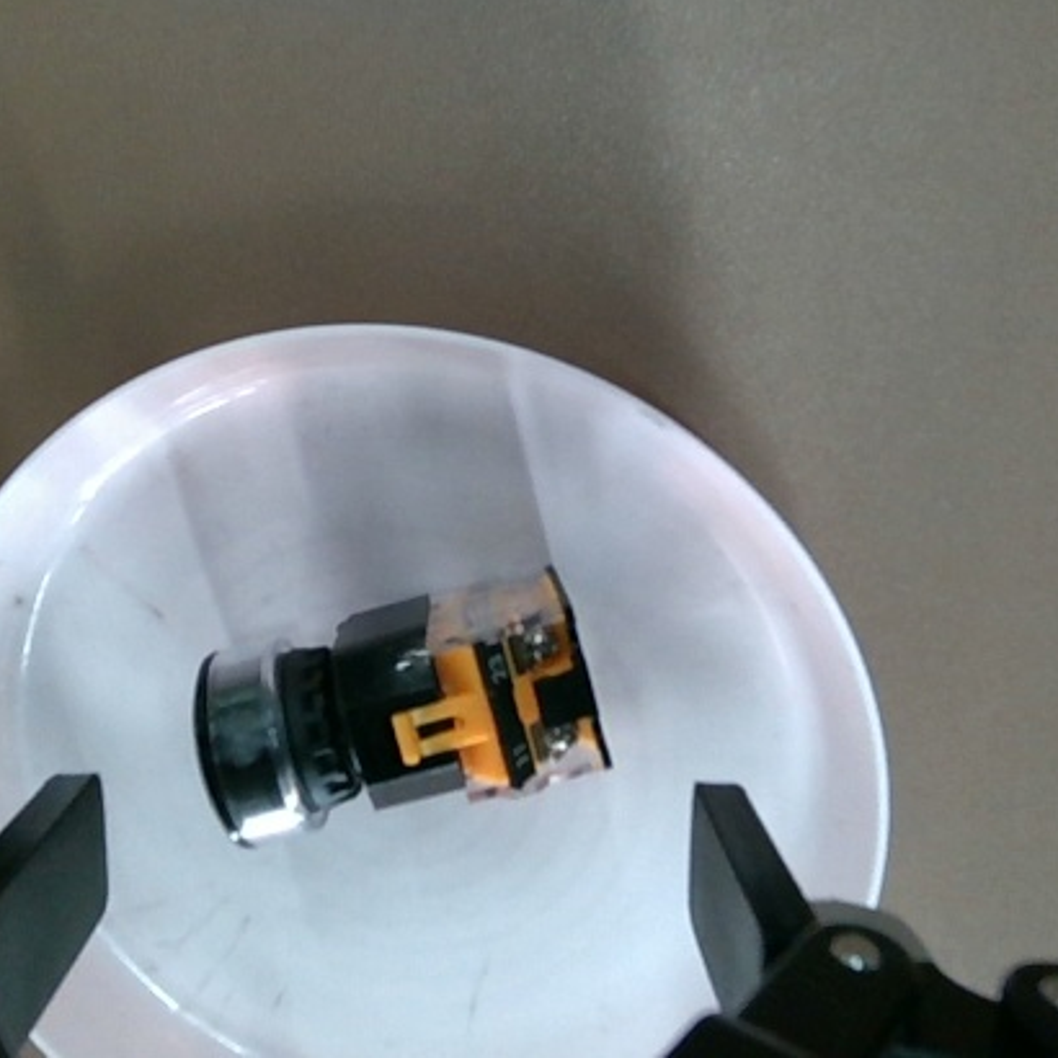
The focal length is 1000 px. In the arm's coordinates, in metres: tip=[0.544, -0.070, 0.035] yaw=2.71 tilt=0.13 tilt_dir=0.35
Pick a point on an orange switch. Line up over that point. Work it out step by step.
Orange switch: pixel (419, 718)
Spot straight below the gripper: (409, 801)
Error right in the image ≈ 0.002 m
Error up in the image ≈ 0.015 m
Image right, in the arm's axes = (cos(yaw), sin(yaw)) = (cos(2.71), sin(2.71)) = (-0.908, 0.418)
Image up, in the arm's axes = (-sin(yaw), cos(yaw)) = (-0.418, -0.908)
Move = error right × image right + error up × image up = 0.002 × (-0.908, 0.418) + 0.015 × (-0.418, -0.908) = (-0.008, -0.013) m
Target = tip + move = (0.544, -0.070) + (-0.008, -0.013) = (0.536, -0.083) m
Distance to move = √((-0.008)² + (-0.013)²) = 0.015 m
Already lined up (within 0.02 m)? 0.015 < 0.02, so yes
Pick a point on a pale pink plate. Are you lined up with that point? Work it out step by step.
Pale pink plate: pixel (414, 398)
Spot straight below the gripper: (409, 801)
Error right in the image ≈ -0.002 m
Error up in the image ≈ 0.062 m
Image right, in the arm's axes = (cos(yaw), sin(yaw)) = (cos(2.71), sin(2.71)) = (-0.908, 0.418)
Image up, in the arm's axes = (-sin(yaw), cos(yaw)) = (-0.418, -0.908)
Move = error right × image right + error up × image up = -0.002 × (-0.908, 0.418) + 0.062 × (-0.418, -0.908) = (-0.024, -0.057) m
Target = tip + move = (0.544, -0.070) + (-0.024, -0.057) = (0.520, -0.127) m
Distance to move = √((-0.024)² + (-0.057)²) = 0.062 m
Lined up (within 0.02 m)? 0.062 ≥ 0.02, so no
